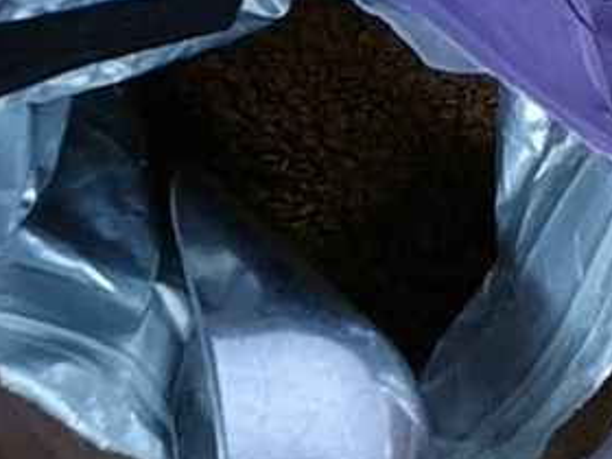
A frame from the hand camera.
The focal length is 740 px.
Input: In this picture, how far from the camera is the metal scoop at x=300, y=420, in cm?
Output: 9.8
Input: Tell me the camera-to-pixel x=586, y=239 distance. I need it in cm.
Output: 14.5
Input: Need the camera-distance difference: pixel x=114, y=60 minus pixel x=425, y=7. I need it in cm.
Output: 3.0
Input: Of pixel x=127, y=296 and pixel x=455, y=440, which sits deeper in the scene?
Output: pixel x=127, y=296
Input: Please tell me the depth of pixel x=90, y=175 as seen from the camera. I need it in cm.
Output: 20.1
